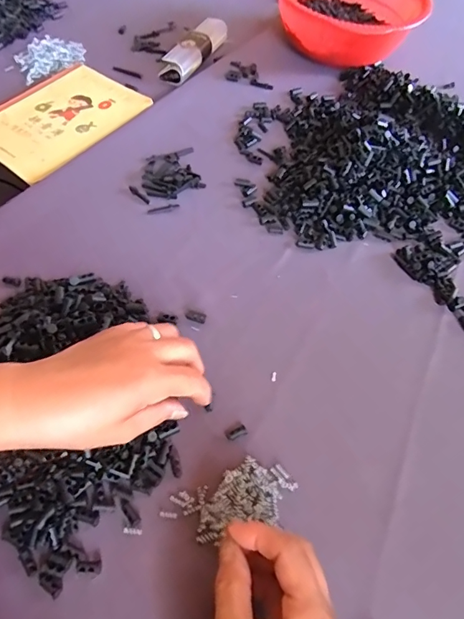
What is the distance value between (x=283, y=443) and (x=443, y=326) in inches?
8.36

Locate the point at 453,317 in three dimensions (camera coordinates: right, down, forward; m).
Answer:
(0.230, 0.008, 0.455)

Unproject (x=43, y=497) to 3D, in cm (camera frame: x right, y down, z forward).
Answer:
(-13.8, 13.8, 32.0)

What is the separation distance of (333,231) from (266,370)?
188 mm

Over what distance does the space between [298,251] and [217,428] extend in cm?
21.6

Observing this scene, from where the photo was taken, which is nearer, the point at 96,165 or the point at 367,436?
the point at 367,436

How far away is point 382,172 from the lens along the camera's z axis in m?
0.52

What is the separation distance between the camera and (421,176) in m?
0.54

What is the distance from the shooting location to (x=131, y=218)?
0.48m

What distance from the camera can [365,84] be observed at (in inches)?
25.26

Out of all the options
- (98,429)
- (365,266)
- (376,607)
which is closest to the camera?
(98,429)

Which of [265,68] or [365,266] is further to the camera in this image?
[265,68]

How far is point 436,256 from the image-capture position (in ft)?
1.58

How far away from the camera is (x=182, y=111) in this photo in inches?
23.02

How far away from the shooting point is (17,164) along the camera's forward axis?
1.682ft

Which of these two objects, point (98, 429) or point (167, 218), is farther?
point (167, 218)

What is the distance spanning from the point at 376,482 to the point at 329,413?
6.4 cm

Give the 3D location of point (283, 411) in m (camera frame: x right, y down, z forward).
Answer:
(0.045, 0.089, 0.380)

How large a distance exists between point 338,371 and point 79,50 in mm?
638

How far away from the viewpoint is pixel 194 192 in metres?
0.51

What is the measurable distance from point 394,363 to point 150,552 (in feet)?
0.87

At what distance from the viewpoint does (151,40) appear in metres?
0.71

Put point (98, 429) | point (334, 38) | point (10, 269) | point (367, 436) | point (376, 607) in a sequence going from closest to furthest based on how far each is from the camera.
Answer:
point (98, 429)
point (376, 607)
point (367, 436)
point (10, 269)
point (334, 38)
